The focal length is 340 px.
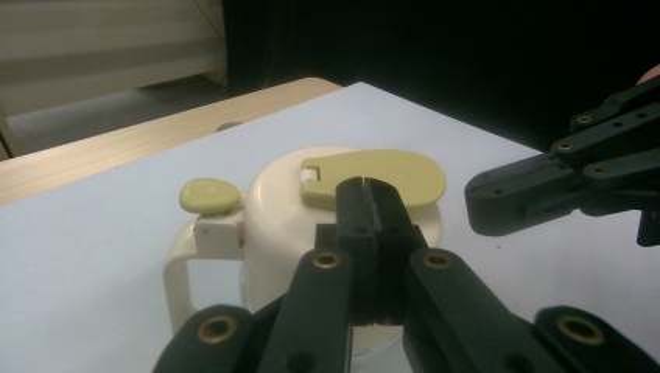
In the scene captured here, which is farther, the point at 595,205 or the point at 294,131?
the point at 294,131

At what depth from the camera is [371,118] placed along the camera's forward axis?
457 mm

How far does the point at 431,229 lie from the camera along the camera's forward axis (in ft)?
0.334

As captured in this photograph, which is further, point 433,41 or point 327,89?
point 433,41

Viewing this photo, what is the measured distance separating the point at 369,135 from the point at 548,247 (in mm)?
221

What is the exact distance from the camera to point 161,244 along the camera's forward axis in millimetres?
240

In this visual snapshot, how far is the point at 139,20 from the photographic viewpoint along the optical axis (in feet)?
4.099

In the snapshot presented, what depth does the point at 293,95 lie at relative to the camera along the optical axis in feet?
1.757

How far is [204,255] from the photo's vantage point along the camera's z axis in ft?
0.428

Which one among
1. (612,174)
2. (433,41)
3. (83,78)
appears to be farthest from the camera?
(83,78)

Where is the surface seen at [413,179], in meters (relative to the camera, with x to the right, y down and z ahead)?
(0.027, -0.002, 0.108)

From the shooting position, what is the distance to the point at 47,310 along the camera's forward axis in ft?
0.628

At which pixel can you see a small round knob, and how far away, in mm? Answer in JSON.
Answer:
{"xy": [209, 195], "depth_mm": 124}

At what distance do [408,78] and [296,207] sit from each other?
31.61 inches

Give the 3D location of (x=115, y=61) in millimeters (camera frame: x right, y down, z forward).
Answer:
(-799, -469, 1256)

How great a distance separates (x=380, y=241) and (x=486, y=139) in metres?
0.438

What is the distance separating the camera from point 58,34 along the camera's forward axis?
1.095 metres

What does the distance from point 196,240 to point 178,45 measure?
1521 millimetres
